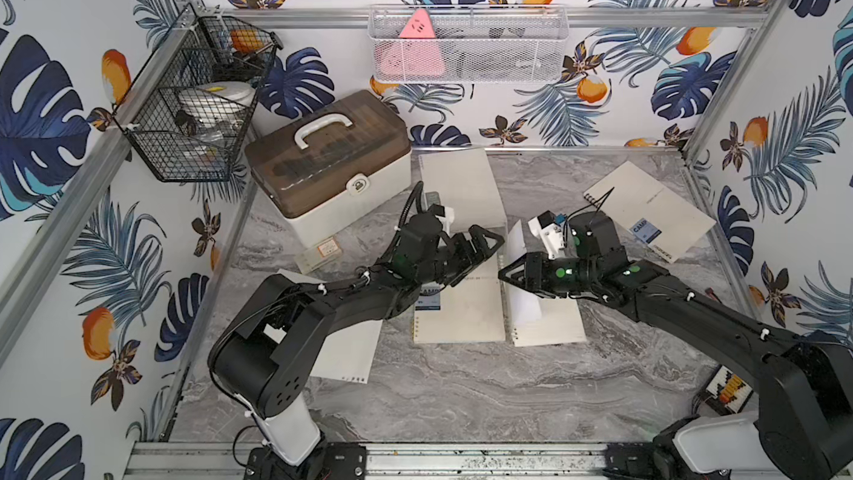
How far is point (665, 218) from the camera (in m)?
1.10
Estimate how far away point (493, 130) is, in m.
1.23
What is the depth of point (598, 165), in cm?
121.4
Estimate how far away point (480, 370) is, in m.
0.87
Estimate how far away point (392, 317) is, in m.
0.69
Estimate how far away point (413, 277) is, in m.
0.73
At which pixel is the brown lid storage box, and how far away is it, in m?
(303, 163), 0.991 m
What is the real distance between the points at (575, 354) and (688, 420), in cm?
23.9
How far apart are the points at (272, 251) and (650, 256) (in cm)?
86.6
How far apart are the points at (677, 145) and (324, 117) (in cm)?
95.6
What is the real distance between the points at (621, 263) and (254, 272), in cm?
76.9
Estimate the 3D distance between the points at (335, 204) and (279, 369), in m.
0.52
